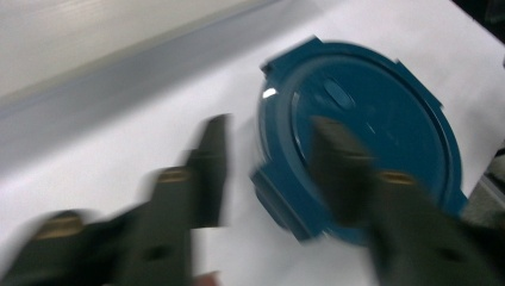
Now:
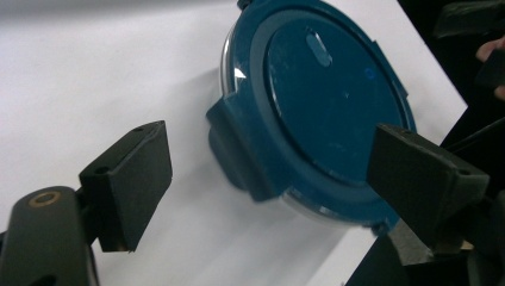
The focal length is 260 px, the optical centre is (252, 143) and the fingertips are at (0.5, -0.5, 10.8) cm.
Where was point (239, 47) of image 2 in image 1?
[267, 116]
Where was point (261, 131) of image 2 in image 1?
[295, 187]
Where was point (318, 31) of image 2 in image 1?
[335, 75]
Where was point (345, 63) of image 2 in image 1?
[367, 97]
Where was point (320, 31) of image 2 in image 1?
[338, 73]
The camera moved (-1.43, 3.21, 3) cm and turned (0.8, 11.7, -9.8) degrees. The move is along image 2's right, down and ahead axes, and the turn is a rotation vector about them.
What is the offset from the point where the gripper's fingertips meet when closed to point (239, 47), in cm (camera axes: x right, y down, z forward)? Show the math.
Same point in image 1: (267, 116)
Lens distortion: small
With the camera's turn undone = (267, 116) rotated by (-0.8, -11.7, 9.8) degrees = (218, 118)
Parallax in y = 118 - 47 = 71 px
Pixels from centre = 118 - 143 = -25 px
Depth = (focal length × move down - pixels from centre × move ahead) / parallax = (260 × 3.21 - (-25) × 3) / 71 = (834.6 - (-75)) / 71 = 909.6 / 71 = 12.8 cm
Right of the camera = (x - centre x) × depth / focal length = (239 - 252) × 12.8 / 260 = -0.6 cm
Down from the camera = (y - centre y) × depth / focal length = (47 - 143) × 12.8 / 260 = -4.7 cm
Offset = (right, down, depth) - fingertips = (-0.6, -4.7, 12.8) - (0.5, -0.5, 10.8) = (-1.1, -4.2, 2.0) cm
Is that point where the fingertips would close? no
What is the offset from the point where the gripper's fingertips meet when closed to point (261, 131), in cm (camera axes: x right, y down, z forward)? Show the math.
Same point in image 1: (295, 187)
Lens distortion: small
With the camera's turn undone = (295, 187) rotated by (-0.8, -11.7, 9.8) degrees = (233, 192)
Parallax in y = 192 - 131 = 61 px
Pixels from centre = 192 - 143 = 49 px
Depth = (focal length × move down - pixels from centre × move ahead) / parallax = (260 × 3.21 - 49 × 3) / 61 = (834.6 - 147) / 61 = 687.6 / 61 = 11.3 cm
Right of the camera = (x - centre x) × depth / focal length = (261 - 252) × 11.3 / 260 = 0.4 cm
Down from the camera = (y - centre y) × depth / focal length = (131 - 143) × 11.3 / 260 = -0.5 cm
Offset = (right, down, depth) - fingertips = (0.4, -0.5, 11.3) - (0.5, -0.5, 10.8) = (-0.1, 0.0, 0.5) cm
Is that point where the fingertips would close? maybe
